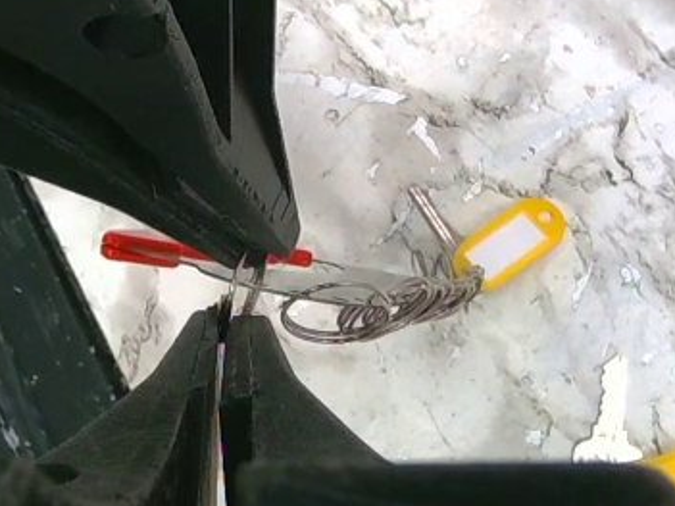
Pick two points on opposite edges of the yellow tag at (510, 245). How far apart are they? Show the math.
Physical size ≈ 2.2 cm
Edges: (493, 222), (526, 267)
Apparent size = √((526 - 493)² + (267 - 222)²) = 56 px
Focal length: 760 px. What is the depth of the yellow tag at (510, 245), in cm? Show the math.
Depth = focal length · physical size / apparent size = 760 · 2.2 / 56 = 29.9 cm
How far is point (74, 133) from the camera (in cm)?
10.1
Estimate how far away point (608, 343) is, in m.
0.291
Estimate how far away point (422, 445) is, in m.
0.312
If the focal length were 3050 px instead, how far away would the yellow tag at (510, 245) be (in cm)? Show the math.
Depth = focal length · physical size / apparent size = 3050 · 2.2 / 56 = 119.8 cm
